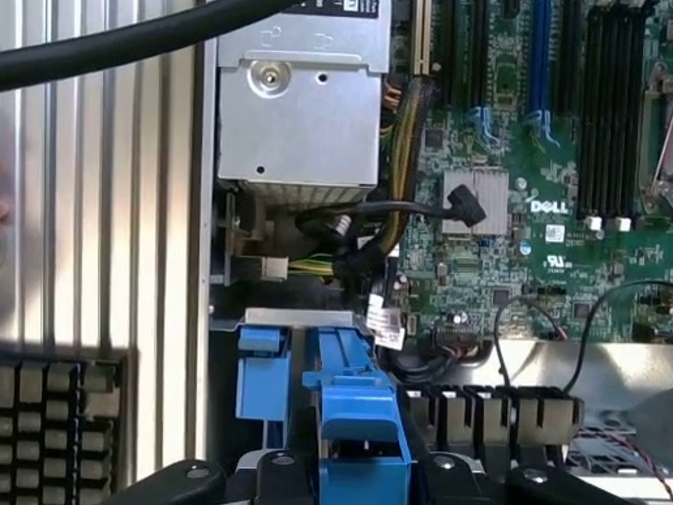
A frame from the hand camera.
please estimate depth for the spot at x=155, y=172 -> approximately 0.361 meters
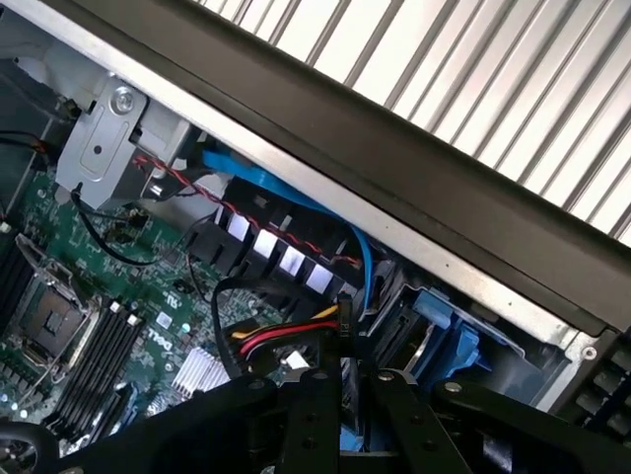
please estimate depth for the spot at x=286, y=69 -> approximately 0.166 meters
